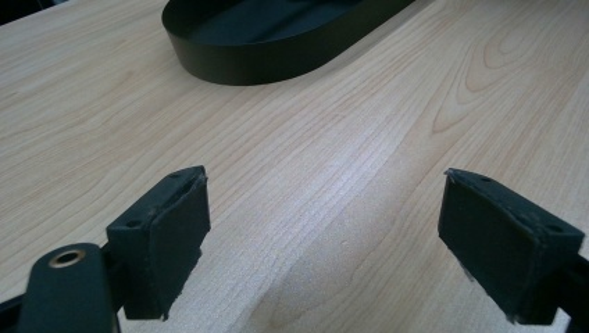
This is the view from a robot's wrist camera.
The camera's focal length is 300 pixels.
Operator: Measured from the camera, is point (261, 269) farther than the tray at (278, 42)? Return a boolean.
Robot: False
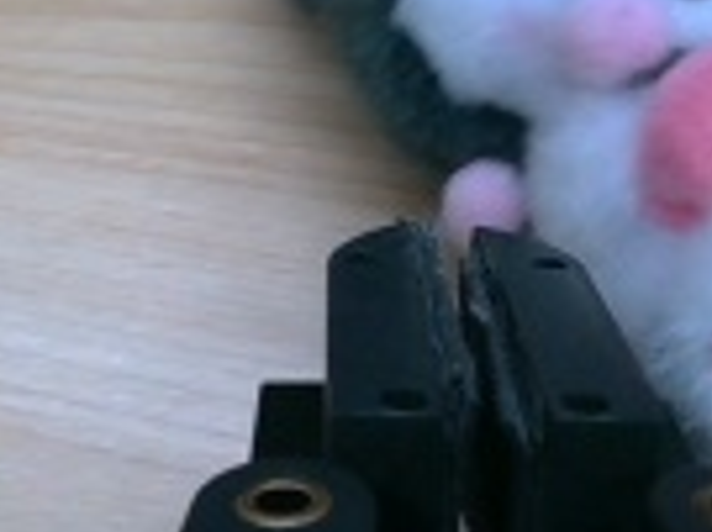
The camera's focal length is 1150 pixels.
Operator: Measured from the camera, is point (493, 113) farther than point (181, 350)? Return a boolean.
Robot: False
